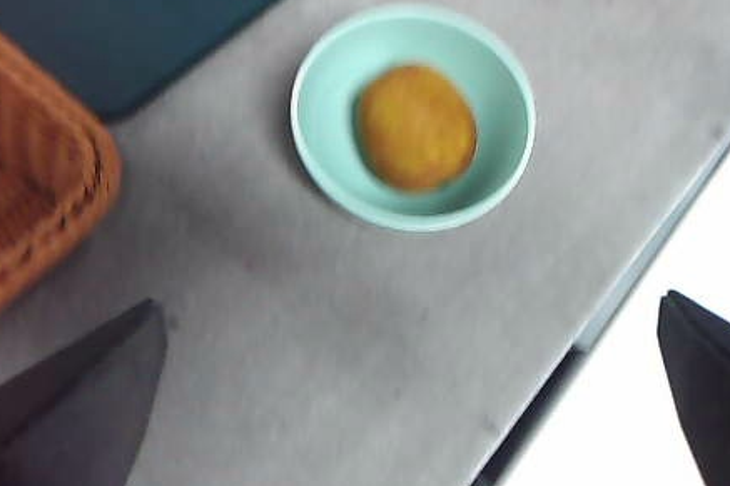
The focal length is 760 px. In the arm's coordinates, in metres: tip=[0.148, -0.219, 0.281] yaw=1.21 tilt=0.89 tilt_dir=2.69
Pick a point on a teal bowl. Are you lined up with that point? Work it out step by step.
Teal bowl: at (386, 37)
Where the gripper would land if it went straight down: (365, 482)
Error right in the image ~ 0.004 m
Error up in the image ~ 0.218 m
Image right, in the arm's axes = (cos(yaw), sin(yaw)) = (cos(1.21), sin(1.21)) = (0.353, 0.936)
Image up, in the arm's axes = (-sin(yaw), cos(yaw)) = (-0.936, 0.353)
Move = error right * image right + error up * image up = 0.004 * (0.353, 0.936) + 0.218 * (-0.936, 0.353) = (-0.203, 0.081) m
New position = tip + move = (0.148, -0.219) + (-0.203, 0.081) = (-0.055, -0.138) m
Distance to move = sqrt((-0.203)**2 + 0.081**2) = 0.219 m
Lined up (within 0.02 m)? 0.219 >= 0.02, so no
